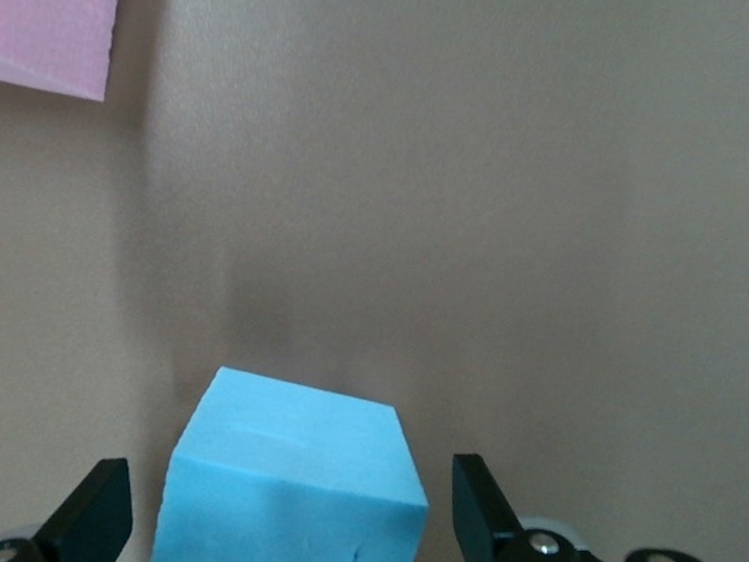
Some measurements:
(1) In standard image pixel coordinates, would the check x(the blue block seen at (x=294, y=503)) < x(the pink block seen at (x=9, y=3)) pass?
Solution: no
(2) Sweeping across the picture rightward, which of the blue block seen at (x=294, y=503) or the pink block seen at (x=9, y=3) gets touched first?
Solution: the pink block
